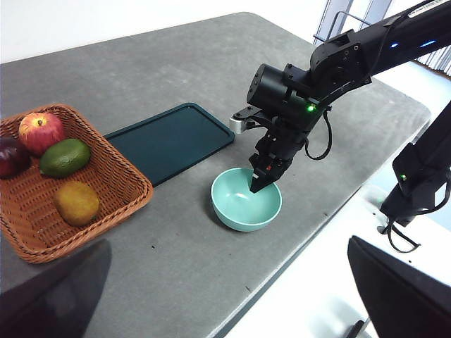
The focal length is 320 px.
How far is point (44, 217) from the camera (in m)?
0.49
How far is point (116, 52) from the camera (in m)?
0.90
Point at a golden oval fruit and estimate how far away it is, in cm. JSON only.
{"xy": [76, 201], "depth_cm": 46.9}
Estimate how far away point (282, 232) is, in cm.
56.2
